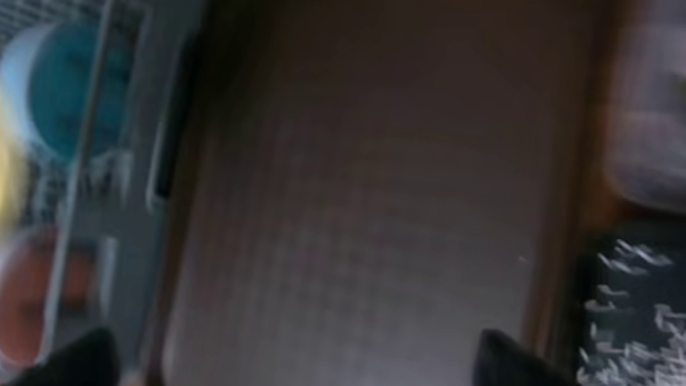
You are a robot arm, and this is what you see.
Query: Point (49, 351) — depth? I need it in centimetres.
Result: Approximately 33.0 cm.
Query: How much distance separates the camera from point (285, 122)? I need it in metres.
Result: Approximately 0.366 m.
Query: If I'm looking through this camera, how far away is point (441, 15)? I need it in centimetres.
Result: Approximately 31.5 cm.
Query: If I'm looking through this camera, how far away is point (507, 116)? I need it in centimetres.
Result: Approximately 29.0 cm.
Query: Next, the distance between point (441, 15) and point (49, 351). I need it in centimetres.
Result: Approximately 36.5 cm.
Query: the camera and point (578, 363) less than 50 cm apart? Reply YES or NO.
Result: YES.
